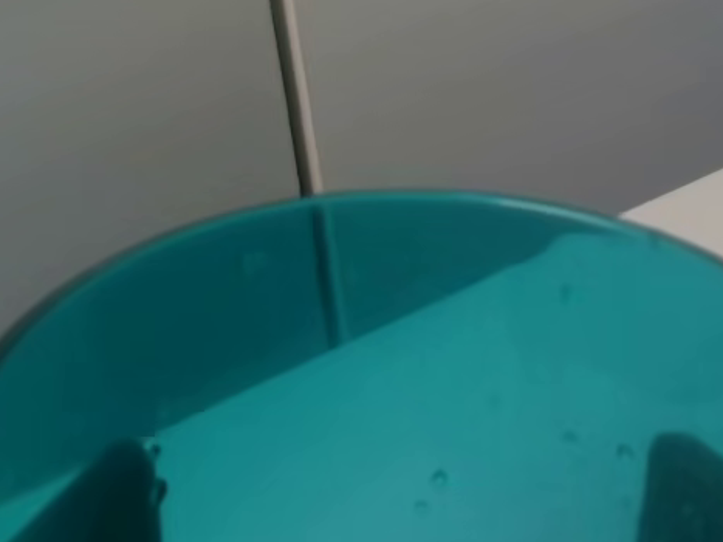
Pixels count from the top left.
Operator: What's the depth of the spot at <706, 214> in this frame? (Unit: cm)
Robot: approx. 32.6 cm
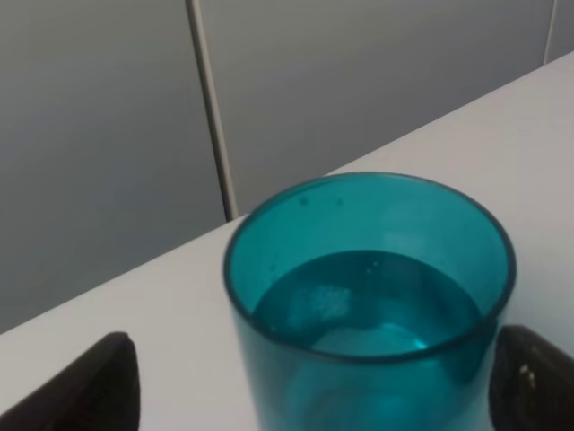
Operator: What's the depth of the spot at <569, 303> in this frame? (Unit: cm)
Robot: approx. 24.1 cm
